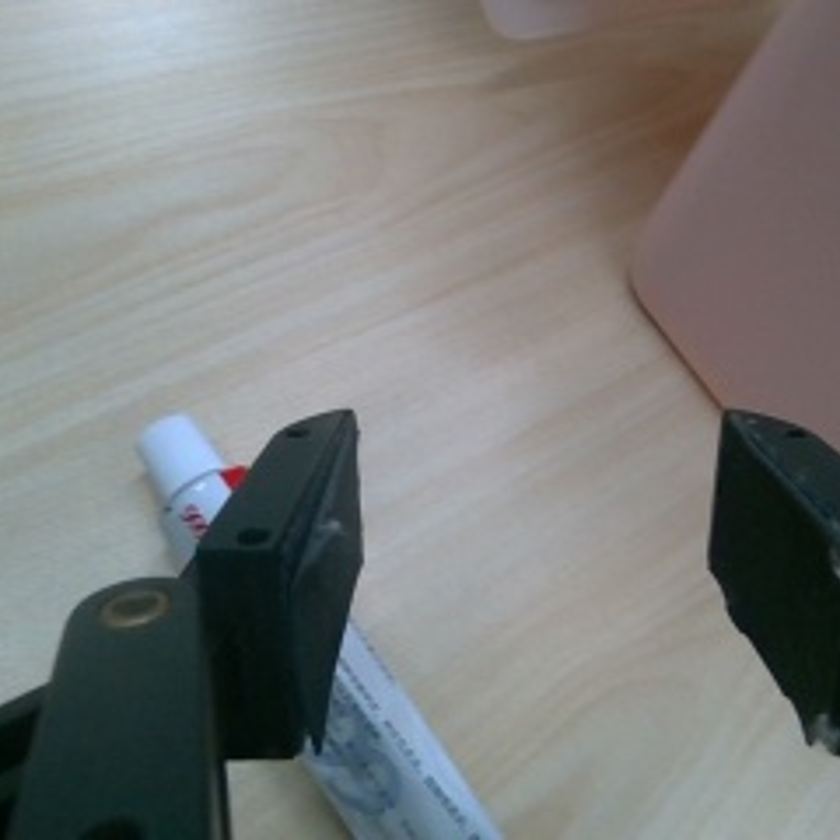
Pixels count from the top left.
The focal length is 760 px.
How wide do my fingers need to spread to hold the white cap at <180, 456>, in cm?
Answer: 1.3 centimetres
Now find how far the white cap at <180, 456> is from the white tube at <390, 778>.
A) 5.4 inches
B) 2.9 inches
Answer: B
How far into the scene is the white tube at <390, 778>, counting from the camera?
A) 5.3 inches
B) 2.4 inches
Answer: A
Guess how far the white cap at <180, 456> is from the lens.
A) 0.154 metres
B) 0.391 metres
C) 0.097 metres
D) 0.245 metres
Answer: A
